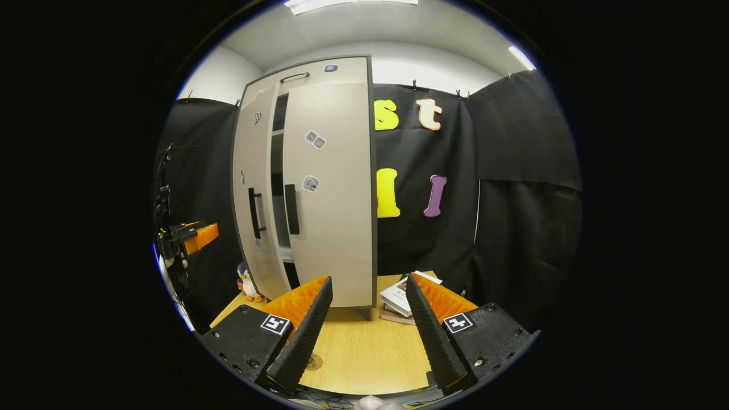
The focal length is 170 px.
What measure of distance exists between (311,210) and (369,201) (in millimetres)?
159

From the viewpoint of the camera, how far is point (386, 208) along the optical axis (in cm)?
101.9

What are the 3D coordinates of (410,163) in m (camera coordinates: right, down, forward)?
(0.273, -0.379, 0.964)

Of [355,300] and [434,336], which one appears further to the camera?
[355,300]

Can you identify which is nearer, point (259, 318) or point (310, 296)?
point (259, 318)

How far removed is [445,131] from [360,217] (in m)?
0.984

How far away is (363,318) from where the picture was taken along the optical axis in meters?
0.583

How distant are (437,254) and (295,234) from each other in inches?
37.97

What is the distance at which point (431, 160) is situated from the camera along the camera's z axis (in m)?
0.966

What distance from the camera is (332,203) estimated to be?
1.468 feet

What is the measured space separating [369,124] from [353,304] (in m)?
0.649

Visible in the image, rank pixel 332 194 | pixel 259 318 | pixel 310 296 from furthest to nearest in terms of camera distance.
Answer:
pixel 332 194 > pixel 310 296 > pixel 259 318

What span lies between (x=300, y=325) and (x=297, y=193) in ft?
1.364

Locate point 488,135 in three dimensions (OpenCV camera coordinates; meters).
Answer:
(0.804, -0.610, 0.732)

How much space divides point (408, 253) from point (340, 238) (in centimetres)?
73.1

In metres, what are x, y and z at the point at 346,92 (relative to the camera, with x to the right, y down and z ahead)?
(-0.054, -0.422, 0.362)

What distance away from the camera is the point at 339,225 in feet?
1.518

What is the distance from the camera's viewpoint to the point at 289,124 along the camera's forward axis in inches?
15.12

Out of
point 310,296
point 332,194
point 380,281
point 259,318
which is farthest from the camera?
point 380,281

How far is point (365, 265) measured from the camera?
0.495 meters

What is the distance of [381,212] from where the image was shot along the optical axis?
1.022m

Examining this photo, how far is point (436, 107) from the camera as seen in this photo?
87.9 cm
